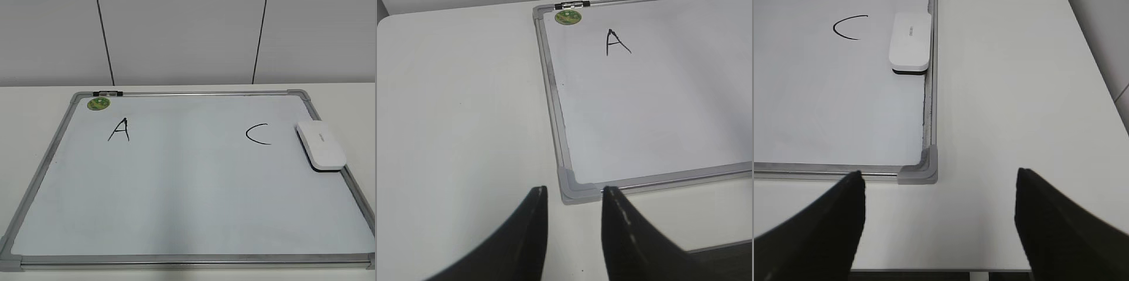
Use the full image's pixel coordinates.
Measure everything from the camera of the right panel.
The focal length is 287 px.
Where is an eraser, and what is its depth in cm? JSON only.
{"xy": [910, 40], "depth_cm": 45.4}
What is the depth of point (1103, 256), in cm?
6.4
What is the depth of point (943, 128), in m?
0.39
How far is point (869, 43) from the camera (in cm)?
47.8
